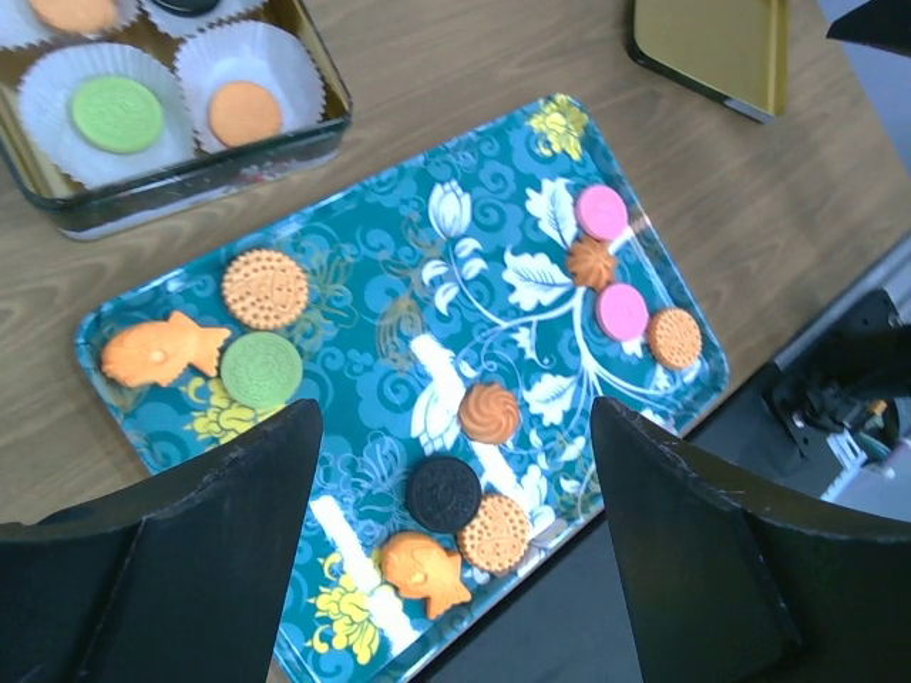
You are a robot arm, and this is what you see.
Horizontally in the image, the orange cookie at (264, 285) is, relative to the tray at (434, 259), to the left.
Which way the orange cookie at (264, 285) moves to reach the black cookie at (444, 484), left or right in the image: right.
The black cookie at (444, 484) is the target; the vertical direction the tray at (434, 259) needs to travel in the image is down.
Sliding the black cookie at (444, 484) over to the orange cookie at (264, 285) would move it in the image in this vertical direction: up.
